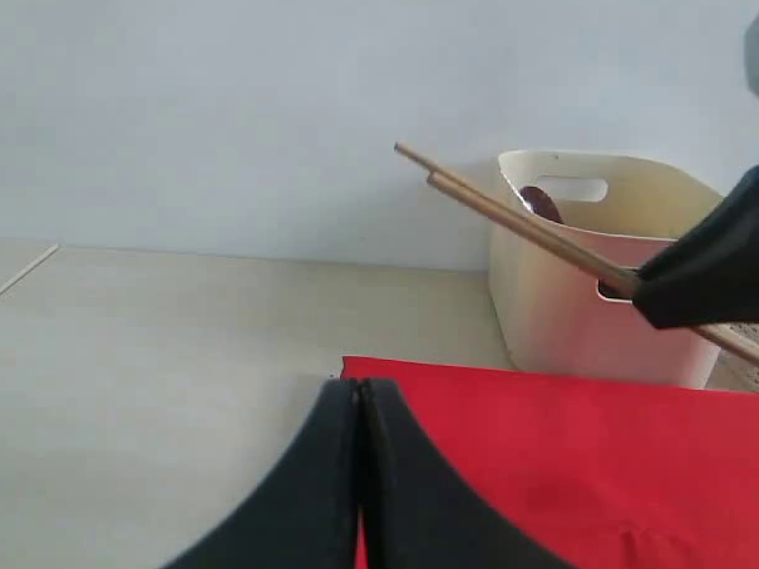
**Question:** Move the end effector until it points at the red cloth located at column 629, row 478 — how far in each direction, sideways and vertical in mm?
**Answer:** right 170; down 193

**Question:** Find: distance between gripper tips and the tall cream plastic bin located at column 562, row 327. Use mm. Digits only.
**Answer:** 378

**Question:** Depth reading at the red cloth in mm? Digits only.
**Answer:** 390

